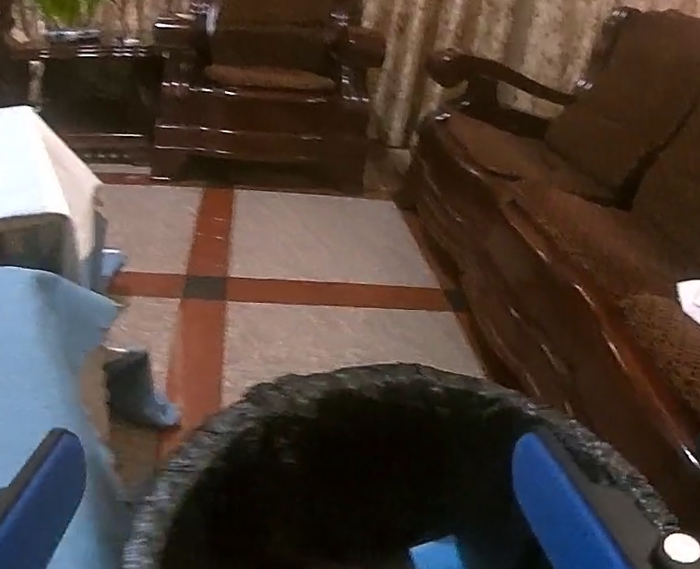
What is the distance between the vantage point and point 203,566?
275mm

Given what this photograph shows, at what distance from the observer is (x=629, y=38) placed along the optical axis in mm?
1619

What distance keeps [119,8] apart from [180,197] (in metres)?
1.186

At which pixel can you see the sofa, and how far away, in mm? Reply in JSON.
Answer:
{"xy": [654, 203], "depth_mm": 1297}

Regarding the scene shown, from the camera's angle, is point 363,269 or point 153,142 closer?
point 363,269

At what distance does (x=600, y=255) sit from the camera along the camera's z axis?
3.304 ft

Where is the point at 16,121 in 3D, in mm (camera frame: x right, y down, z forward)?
(-608, -304, 846)

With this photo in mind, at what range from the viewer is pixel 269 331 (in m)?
1.247

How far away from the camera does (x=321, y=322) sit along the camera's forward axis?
131.2 cm

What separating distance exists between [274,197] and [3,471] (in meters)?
1.683

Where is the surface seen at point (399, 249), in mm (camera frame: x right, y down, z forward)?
(155, -108, 1711)

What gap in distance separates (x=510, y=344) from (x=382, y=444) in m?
0.804

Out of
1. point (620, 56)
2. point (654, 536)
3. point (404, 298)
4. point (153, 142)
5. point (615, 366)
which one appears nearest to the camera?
point (654, 536)

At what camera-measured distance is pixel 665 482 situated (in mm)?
631

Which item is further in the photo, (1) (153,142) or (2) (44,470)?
(1) (153,142)

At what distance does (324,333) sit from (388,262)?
1.405 feet

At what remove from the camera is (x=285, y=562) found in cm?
37.4

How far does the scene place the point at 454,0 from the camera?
2.449 m
